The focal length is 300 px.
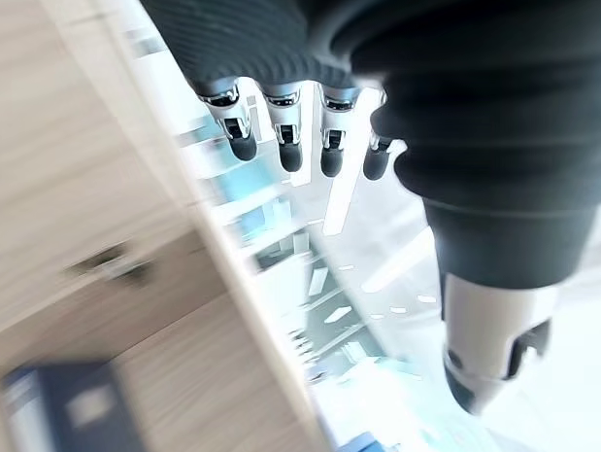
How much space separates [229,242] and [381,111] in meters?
0.330

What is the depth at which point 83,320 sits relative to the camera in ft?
1.389

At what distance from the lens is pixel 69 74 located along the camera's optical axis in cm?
23.5

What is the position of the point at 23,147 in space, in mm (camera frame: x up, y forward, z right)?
(60, 248, -214)

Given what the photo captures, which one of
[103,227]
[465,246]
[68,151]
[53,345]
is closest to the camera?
[465,246]

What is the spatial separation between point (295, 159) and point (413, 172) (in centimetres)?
12.5

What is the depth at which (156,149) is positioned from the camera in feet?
0.997

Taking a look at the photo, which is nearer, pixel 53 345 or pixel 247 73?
pixel 247 73

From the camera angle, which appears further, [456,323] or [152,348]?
[152,348]

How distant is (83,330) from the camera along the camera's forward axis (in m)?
0.446

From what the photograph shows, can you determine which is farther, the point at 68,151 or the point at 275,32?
the point at 68,151

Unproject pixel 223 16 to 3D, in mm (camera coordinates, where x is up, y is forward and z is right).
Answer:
(46, 70, -17)

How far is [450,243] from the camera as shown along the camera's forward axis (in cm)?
6.6

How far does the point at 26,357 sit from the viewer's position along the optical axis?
429mm

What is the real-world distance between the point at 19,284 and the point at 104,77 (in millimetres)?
229

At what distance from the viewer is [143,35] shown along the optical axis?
0.816ft

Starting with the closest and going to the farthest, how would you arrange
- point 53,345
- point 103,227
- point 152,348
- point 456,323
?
point 456,323
point 103,227
point 53,345
point 152,348

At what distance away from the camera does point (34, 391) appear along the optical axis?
46.0 cm

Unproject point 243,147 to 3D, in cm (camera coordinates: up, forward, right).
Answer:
(4.2, 16.9, -3.1)

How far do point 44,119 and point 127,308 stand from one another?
0.304 metres

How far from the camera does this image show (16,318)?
1.132 feet

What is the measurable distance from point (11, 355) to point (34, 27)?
1.334 feet

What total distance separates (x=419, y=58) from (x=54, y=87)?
0.280 metres
